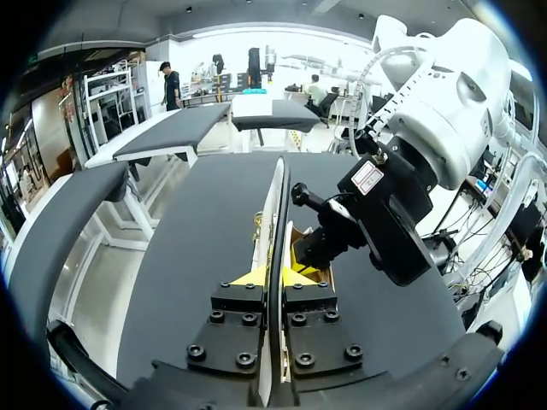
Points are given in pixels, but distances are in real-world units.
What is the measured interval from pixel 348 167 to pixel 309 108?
4002mm

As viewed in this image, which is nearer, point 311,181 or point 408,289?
point 408,289

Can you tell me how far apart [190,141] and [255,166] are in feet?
1.86

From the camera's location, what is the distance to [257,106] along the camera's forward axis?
133.4cm

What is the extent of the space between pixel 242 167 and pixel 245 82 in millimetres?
4680

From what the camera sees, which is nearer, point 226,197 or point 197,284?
point 197,284

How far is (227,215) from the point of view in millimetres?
445

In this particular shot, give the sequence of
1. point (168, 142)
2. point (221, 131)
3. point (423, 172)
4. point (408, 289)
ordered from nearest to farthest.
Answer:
point (423, 172), point (408, 289), point (168, 142), point (221, 131)

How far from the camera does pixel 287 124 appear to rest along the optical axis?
53.30 inches

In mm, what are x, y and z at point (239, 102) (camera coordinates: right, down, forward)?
(-275, -832, 1304)

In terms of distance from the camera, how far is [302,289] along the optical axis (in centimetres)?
8.5

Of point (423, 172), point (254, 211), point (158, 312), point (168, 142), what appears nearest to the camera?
point (423, 172)

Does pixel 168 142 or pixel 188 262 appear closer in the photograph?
pixel 188 262

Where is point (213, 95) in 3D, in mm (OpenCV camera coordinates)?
(-1659, -2991, 4168)

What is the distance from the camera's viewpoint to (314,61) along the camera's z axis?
1041 millimetres

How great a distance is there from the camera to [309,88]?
3.83 meters

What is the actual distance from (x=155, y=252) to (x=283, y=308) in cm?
38.4

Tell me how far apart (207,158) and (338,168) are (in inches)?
21.09

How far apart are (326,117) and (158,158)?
383.4 centimetres

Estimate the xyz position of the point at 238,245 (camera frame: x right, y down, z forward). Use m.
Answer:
(-0.073, 0.090, 0.374)

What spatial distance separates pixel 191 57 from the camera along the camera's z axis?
11.668 feet

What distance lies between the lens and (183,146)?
0.94 m

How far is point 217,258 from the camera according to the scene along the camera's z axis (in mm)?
346
